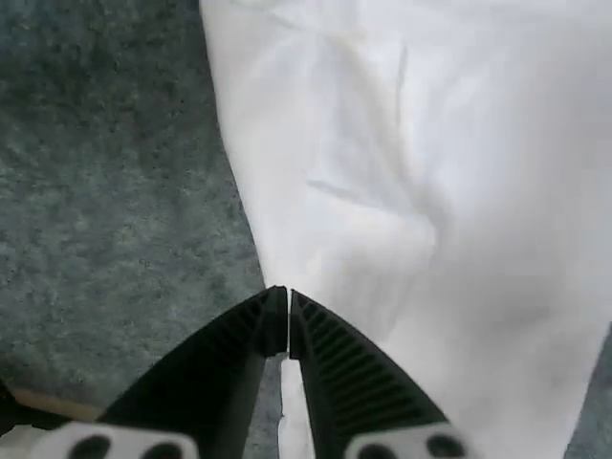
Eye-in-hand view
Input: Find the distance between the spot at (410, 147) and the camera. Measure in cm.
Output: 15.9
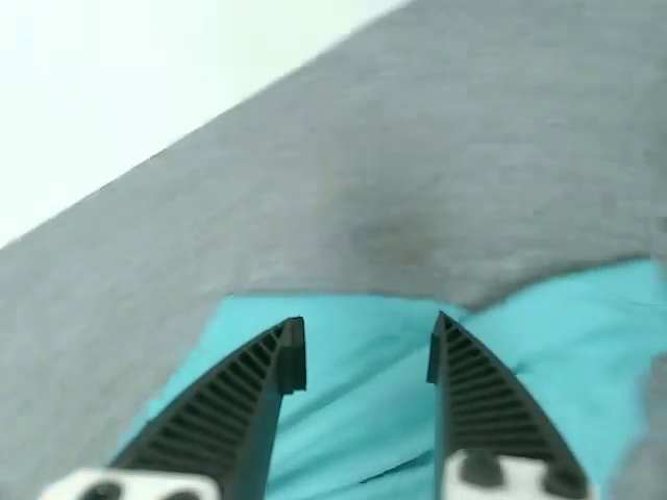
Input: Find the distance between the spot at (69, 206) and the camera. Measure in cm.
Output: 43.4
